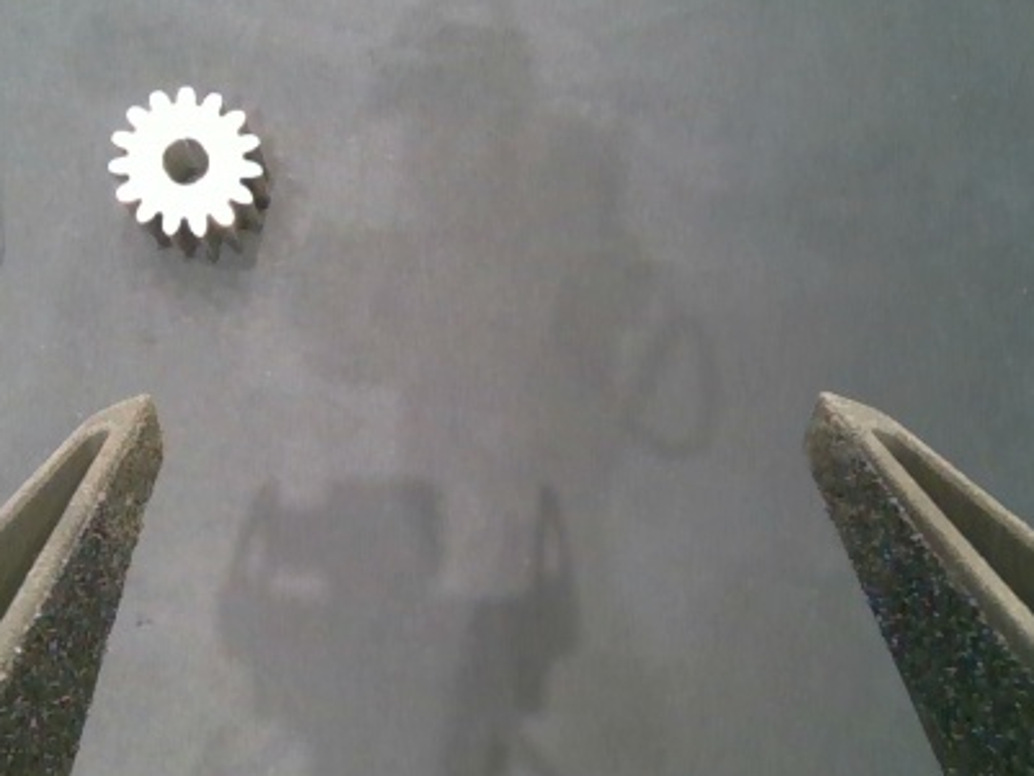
- Tell me the distance from the viewpoint to the small silver blunt-toothed gear. [cm]
= 29.8
- Give me the width of the small silver blunt-toothed gear, please. [cm]
= 5.5
